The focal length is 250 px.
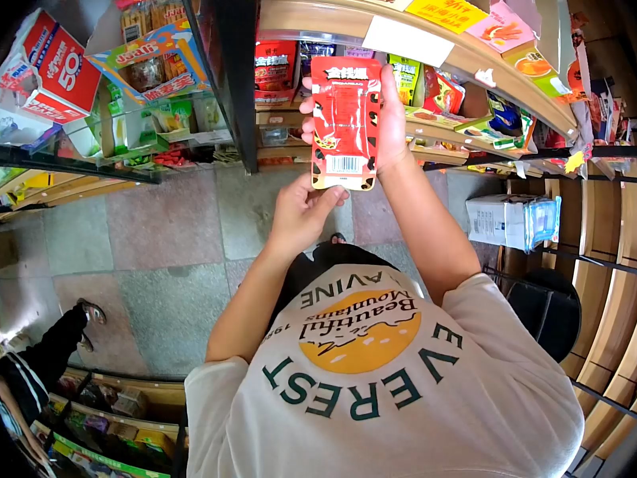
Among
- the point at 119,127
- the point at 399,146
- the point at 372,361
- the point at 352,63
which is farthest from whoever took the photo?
the point at 119,127

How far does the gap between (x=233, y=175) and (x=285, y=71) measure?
883 mm

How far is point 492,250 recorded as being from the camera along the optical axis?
169.8cm

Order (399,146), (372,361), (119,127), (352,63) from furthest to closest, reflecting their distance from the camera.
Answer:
(119,127), (399,146), (352,63), (372,361)

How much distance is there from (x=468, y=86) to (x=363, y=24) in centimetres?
44.1

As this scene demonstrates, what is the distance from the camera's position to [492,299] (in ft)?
0.727

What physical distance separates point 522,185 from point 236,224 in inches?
97.15

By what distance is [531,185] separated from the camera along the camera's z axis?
5.474 feet

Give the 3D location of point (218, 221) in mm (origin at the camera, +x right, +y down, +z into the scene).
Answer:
(-505, -86, 1155)

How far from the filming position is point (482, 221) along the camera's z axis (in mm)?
1392

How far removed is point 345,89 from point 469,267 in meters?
0.252

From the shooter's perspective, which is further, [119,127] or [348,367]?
[119,127]

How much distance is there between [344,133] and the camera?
0.250m

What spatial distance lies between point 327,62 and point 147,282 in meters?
1.344

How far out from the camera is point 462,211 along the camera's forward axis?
150.5 cm

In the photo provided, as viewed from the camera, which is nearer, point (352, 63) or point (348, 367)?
point (348, 367)

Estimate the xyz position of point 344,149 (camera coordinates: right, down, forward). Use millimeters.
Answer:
(29, -100, 261)

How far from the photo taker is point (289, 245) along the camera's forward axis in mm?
278

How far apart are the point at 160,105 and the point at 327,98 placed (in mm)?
395

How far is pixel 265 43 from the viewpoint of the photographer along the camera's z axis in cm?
28.1

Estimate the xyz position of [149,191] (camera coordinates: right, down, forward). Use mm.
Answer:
(-882, -242, 1035)

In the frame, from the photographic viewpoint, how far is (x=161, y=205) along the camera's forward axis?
1.075 m
